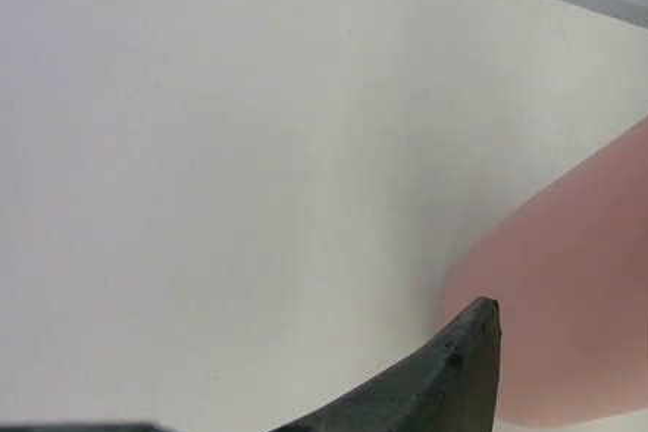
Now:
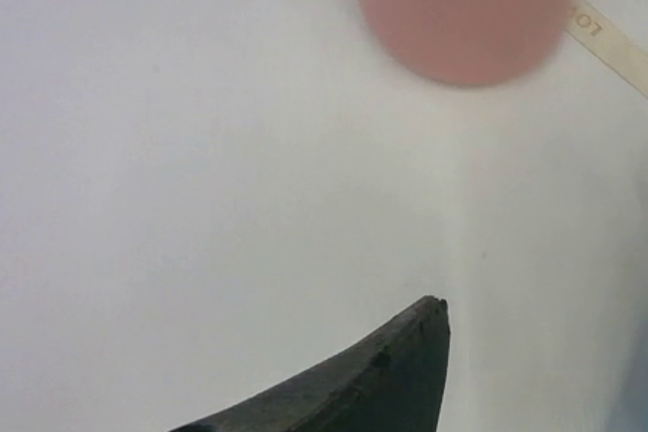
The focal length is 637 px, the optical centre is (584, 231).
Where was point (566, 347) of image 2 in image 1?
out of view
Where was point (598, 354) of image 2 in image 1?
out of view
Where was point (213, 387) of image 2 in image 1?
out of view
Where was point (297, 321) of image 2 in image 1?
out of view
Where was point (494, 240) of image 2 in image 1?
out of view
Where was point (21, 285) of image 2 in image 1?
out of view
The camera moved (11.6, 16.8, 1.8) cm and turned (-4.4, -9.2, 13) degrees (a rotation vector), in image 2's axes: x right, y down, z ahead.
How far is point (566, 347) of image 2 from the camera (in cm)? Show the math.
In image 1: out of view, so can't triangulate
Depth by eye ≈ 33.8 cm
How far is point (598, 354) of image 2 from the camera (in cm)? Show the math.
In image 1: out of view, so can't triangulate
Depth by eye ≈ 34.0 cm
